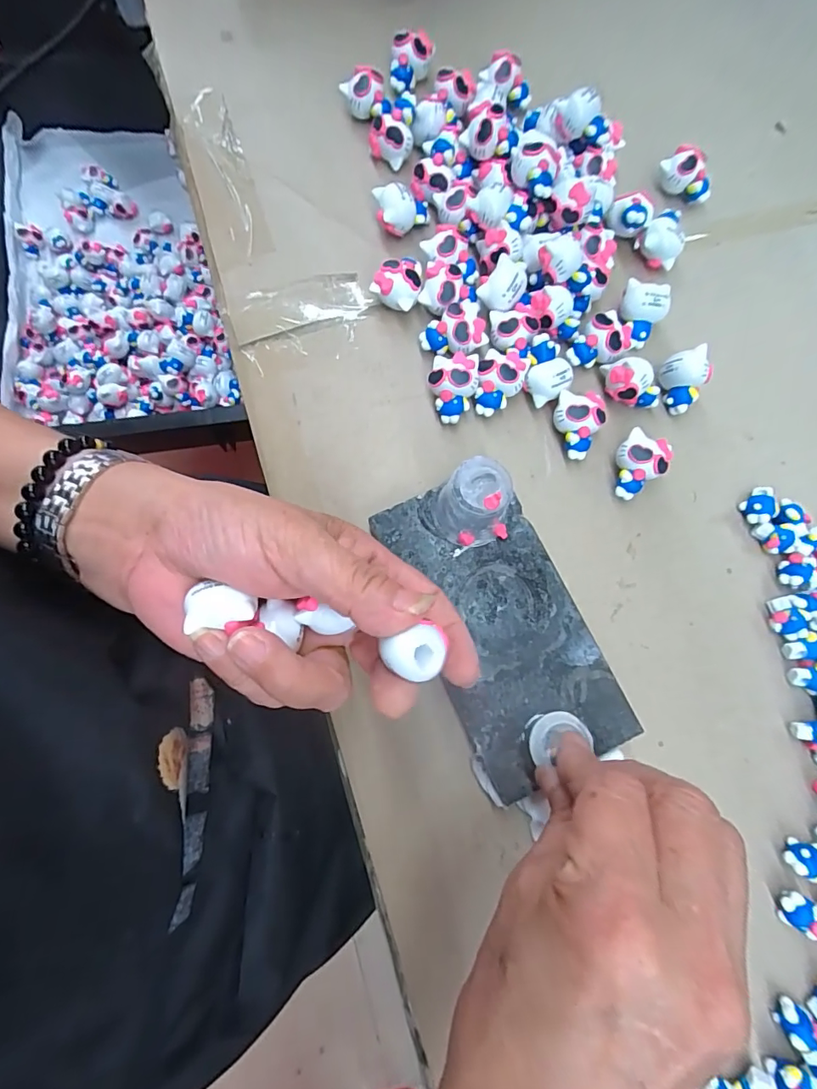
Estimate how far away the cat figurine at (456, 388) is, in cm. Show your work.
Edges: (454, 353), (454, 424)
Real size ~ 3.8 cm
Size in the image = 424 - 353 = 71 px
Focal length ~ 480 px
Distance = focal length * real size / size in the image = 480 * 3.8 / 71 = 25.7 cm
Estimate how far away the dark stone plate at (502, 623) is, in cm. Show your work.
Edges: (393, 506), (534, 790)
Real size ~ 15.9 cm
Size in the image = sqrt((534 - 393)**2 + (790 - 506)**2) = 317 px
Distance = focal length * real size / size in the image = 480 * 15.9 / 317 = 24.1 cm
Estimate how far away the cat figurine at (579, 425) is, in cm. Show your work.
Edges: (579, 394), (579, 461)
Real size ~ 3.6 cm
Size in the image = 461 - 394 = 67 px
Distance = focal length * real size / size in the image = 480 * 3.6 / 67 = 25.8 cm
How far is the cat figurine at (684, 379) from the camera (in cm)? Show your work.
Edges: (684, 350), (684, 413)
Real size ~ 3.5 cm
Size in the image = 413 - 350 = 63 px
Distance = focal length * real size / size in the image = 480 * 3.5 / 63 = 26.7 cm
